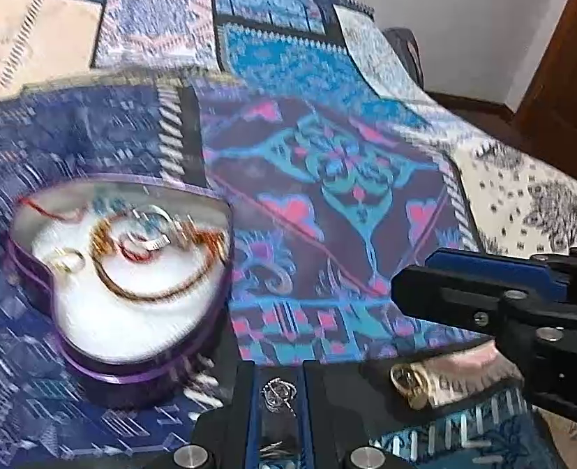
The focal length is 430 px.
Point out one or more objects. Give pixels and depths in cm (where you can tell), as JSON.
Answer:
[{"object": "heart tin", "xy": [123, 282], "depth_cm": 16.5}, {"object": "small charm", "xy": [280, 395]}]

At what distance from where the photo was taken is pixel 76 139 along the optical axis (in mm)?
232

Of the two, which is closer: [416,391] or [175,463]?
[175,463]

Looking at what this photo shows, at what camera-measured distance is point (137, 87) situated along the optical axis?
0.909 feet

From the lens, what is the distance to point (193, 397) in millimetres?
158

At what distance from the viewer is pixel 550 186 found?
0.327 m

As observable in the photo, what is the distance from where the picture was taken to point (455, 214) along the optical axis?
0.973 feet

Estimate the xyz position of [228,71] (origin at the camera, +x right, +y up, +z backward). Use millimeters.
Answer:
(-78, 215, -532)

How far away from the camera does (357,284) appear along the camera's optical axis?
0.772 feet

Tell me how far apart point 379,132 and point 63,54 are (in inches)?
15.90

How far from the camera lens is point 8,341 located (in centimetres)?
15.1

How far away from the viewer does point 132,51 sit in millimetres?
504

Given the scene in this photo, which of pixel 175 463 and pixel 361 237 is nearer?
pixel 175 463

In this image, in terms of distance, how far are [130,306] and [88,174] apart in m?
0.104

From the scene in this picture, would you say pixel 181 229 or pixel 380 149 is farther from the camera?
pixel 380 149

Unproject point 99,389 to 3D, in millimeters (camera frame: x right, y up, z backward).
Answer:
(-68, -55, -136)

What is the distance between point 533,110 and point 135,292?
2293 millimetres

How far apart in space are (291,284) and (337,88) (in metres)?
0.432
